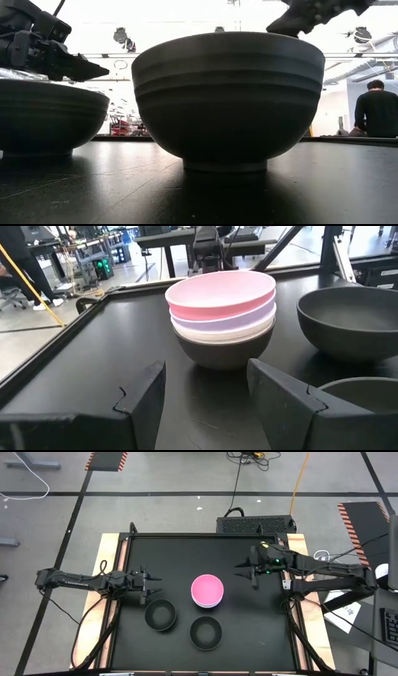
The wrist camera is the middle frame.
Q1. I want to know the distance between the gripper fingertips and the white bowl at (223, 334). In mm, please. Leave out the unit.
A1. 138

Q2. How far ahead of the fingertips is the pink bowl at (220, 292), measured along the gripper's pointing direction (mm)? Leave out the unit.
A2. 254

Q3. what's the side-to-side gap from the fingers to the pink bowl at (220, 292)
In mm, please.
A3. right 43

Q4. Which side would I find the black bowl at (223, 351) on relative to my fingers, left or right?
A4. right

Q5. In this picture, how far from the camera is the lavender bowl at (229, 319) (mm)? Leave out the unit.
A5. 237

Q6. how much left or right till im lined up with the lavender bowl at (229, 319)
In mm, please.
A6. right 35

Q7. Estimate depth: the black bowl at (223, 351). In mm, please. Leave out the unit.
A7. 254

